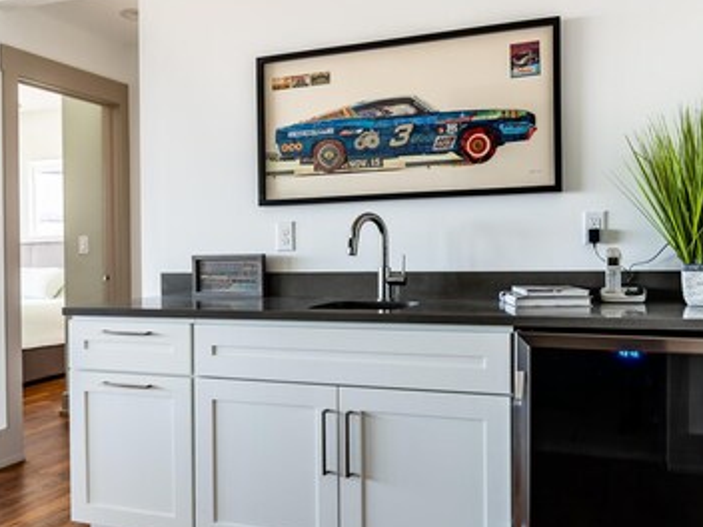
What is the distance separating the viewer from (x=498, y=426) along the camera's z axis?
1.79 meters

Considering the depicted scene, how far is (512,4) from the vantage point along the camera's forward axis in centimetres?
234

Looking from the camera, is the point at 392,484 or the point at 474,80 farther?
the point at 474,80

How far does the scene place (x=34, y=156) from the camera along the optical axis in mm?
7363

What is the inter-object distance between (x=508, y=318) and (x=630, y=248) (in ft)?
2.26

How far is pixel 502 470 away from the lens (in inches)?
70.5

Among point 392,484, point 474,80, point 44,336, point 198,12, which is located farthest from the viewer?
point 44,336

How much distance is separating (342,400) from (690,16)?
1650 millimetres

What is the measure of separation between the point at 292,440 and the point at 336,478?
0.58 feet

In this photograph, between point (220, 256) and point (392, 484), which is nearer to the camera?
point (392, 484)

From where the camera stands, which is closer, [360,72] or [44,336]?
[360,72]

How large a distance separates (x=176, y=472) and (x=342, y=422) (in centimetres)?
62

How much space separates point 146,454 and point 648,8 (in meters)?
2.22

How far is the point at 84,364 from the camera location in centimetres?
228

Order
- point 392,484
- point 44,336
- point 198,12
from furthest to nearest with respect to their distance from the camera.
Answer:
point 44,336
point 198,12
point 392,484

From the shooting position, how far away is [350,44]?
2534 mm

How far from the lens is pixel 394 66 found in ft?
8.07

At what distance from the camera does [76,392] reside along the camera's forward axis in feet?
7.51

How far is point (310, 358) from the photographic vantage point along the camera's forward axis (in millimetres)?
1986

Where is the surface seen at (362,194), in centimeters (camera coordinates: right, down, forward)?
(4, -26, 251)

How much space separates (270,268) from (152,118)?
850 millimetres

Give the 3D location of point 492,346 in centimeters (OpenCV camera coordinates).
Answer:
(38, 23, 180)

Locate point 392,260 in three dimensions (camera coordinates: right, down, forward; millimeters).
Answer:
(153, -10, 2486)
